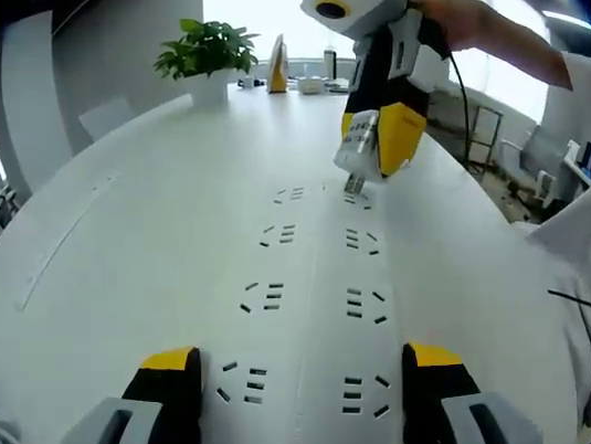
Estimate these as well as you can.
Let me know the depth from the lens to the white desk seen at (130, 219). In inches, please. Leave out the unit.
8.7
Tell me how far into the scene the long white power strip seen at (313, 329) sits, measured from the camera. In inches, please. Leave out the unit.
3.7
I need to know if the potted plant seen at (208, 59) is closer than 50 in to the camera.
Yep.
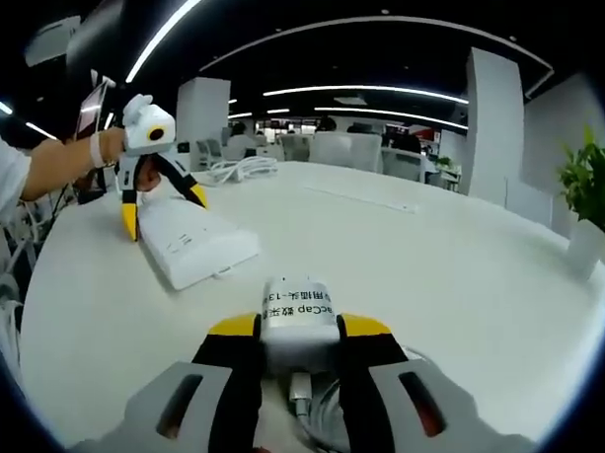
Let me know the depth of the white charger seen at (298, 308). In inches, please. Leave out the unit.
3.7
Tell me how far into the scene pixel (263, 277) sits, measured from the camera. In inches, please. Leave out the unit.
6.7
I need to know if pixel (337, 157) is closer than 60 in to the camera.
Yep.
